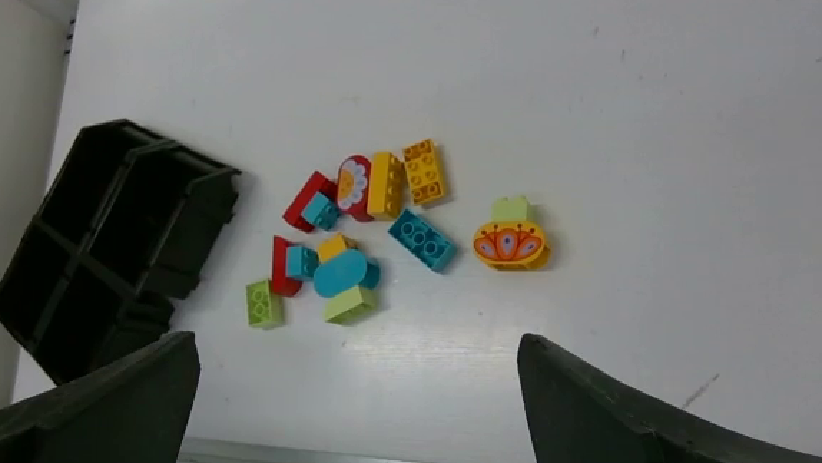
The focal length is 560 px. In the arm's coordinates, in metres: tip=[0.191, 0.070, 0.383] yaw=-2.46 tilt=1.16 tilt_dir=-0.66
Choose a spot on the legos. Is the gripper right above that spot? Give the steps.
Legos: at (340, 273)
Where the gripper would land: (579, 389)
Gap right in the image ≈ -0.212 m
Gap up in the image ≈ 0.114 m
Image right, in the arm's axes = (cos(yaw), sin(yaw)) = (cos(-2.46), sin(-2.46)) = (-0.777, -0.630)
Image up, in the arm's axes = (-sin(yaw), cos(yaw)) = (0.630, -0.777)
Move = gap right × image right + gap up × image up = -0.212 × (-0.777, -0.630) + 0.114 × (0.630, -0.777) = (0.237, 0.045) m
Goal = tip + move = (0.191, 0.070) + (0.237, 0.045) = (0.428, 0.115) m
Length of the move = √(0.237² + 0.045²) = 0.241 m
Lined up (within 0.02 m)? 0.241 ≥ 0.02, so no
